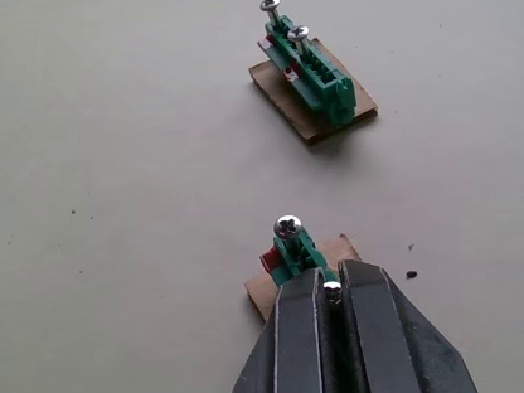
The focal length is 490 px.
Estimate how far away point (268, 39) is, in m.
0.16
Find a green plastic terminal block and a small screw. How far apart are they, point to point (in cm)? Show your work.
Green plastic terminal block: pixel (315, 77), depth ≈ 13.9 cm
Small screw: pixel (270, 4), depth ≈ 15.2 cm
Gap across the image ≈ 3.1 cm
Depth gap = 15.2 - 13.9 = 1.3 cm
Straight-line distance = √(gap across the image² + depth gap²) = √(3.1² + 1.3²) = 3.4 cm
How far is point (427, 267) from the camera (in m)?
0.12
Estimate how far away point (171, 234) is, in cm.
13.4
